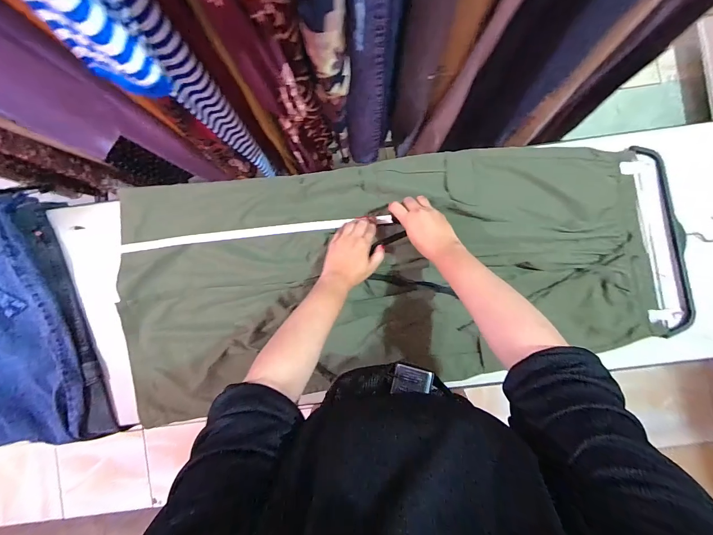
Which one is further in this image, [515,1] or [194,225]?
[194,225]

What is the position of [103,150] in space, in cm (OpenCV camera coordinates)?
(-50.2, -23.2, 62.4)

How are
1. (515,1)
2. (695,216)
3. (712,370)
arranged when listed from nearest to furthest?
(515,1) → (695,216) → (712,370)

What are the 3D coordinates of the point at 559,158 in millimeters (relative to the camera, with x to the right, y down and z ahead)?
(402, -216, 622)

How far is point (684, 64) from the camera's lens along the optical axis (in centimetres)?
124.8

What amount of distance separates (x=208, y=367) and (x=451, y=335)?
0.484 metres

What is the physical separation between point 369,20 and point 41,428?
0.934m

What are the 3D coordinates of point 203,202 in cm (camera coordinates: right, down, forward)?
(-30.9, -13.1, 63.5)

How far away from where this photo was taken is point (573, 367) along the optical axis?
32.9 cm

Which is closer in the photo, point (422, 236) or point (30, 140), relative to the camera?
point (422, 236)

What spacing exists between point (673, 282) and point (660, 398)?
3.773 feet

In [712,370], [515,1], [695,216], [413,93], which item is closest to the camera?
[515,1]

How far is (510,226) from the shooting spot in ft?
1.981

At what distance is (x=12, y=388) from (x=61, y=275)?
0.238 meters

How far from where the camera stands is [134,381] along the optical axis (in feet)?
2.029

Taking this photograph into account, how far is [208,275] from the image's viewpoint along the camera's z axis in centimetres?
62.9

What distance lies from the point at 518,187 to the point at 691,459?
1.665 m

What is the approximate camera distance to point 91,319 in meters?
0.622

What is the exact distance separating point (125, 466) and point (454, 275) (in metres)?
1.852

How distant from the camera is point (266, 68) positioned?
43.0 cm

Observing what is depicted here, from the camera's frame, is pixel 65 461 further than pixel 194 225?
Yes

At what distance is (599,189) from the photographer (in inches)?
24.02

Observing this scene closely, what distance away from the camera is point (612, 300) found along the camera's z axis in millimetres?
614
